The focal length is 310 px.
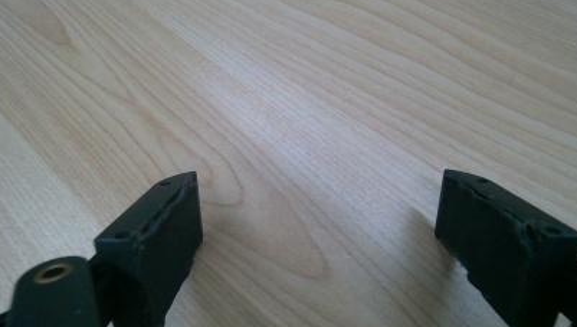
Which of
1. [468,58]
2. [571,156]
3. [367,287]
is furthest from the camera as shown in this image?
[468,58]

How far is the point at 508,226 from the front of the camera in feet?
0.204

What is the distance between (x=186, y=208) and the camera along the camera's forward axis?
0.257ft

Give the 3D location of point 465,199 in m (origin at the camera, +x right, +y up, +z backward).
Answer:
(0.043, -0.009, -0.075)

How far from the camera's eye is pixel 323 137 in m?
0.121

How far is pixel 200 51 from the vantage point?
145 mm

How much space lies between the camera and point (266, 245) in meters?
0.101

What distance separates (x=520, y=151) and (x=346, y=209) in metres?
0.072

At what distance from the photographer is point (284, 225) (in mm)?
104

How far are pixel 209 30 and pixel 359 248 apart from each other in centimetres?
12.2

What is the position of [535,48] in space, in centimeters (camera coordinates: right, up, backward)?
(11.6, 5.4, -14.4)

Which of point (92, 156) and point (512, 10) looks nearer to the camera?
point (92, 156)

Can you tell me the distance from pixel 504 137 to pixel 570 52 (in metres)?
0.066

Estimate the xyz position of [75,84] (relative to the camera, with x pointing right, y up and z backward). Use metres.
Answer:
(-0.092, 0.034, -0.136)

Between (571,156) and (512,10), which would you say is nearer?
(571,156)

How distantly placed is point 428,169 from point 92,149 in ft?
0.414

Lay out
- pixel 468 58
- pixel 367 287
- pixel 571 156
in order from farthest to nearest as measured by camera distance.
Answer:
pixel 468 58 → pixel 571 156 → pixel 367 287

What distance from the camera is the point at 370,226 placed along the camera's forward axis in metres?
0.104

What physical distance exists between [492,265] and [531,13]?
0.508 ft

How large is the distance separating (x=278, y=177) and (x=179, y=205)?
0.045 m

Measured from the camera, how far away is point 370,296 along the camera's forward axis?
0.093 m

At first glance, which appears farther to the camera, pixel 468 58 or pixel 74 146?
pixel 468 58

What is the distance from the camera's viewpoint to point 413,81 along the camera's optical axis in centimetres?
13.5
